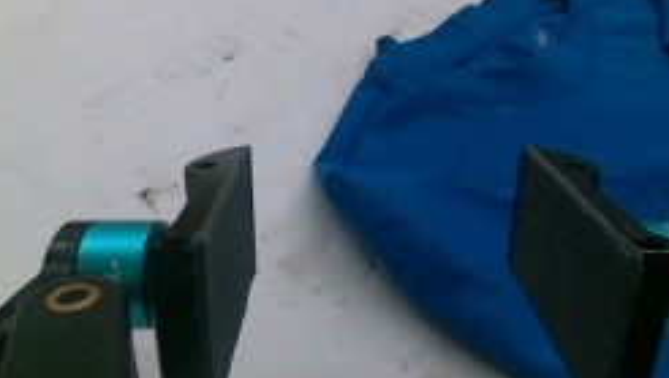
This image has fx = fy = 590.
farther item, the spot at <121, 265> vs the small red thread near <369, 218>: Not in view
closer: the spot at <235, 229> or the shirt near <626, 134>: The spot at <235, 229>
